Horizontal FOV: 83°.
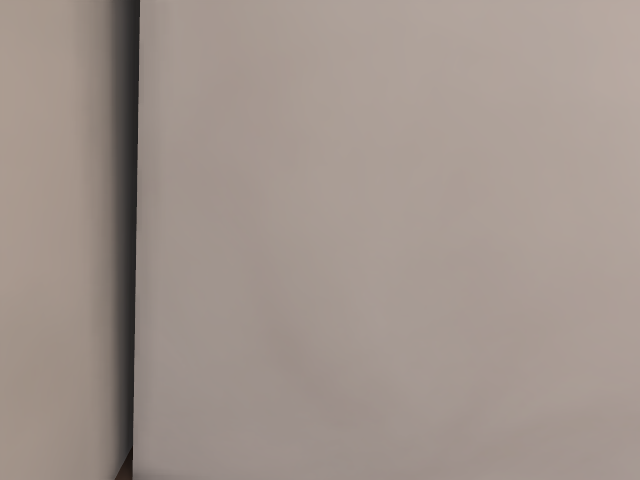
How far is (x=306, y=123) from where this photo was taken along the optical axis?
241 mm

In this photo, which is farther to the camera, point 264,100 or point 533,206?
point 533,206

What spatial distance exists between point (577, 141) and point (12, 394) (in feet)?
1.272

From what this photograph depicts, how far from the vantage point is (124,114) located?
0.264 metres

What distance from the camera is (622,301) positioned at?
291 mm

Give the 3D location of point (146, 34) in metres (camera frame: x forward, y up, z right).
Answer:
(0.222, 0.126, -0.106)

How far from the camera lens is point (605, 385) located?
1.090 feet

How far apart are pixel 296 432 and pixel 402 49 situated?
1.205 feet

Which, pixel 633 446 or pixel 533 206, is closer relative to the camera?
pixel 533 206

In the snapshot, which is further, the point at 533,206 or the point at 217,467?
the point at 217,467

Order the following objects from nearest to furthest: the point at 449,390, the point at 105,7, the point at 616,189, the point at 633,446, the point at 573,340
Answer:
1. the point at 105,7
2. the point at 616,189
3. the point at 573,340
4. the point at 449,390
5. the point at 633,446

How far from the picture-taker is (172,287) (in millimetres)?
306

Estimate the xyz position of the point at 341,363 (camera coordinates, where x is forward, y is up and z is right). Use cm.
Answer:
(33.6, -11.5, 2.0)

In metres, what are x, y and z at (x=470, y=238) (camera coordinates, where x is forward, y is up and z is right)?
(0.273, 0.001, 0.114)

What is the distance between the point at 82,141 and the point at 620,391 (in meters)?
0.484

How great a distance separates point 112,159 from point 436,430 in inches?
15.22

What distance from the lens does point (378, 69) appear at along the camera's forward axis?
0.224 metres

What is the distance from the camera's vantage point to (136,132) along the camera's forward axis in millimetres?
287

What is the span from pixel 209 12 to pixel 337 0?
7.6 centimetres

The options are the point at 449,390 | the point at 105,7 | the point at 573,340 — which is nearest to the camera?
the point at 105,7

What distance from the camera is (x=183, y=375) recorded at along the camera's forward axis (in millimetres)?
353

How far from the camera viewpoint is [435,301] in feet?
0.983

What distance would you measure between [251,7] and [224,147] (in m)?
0.086
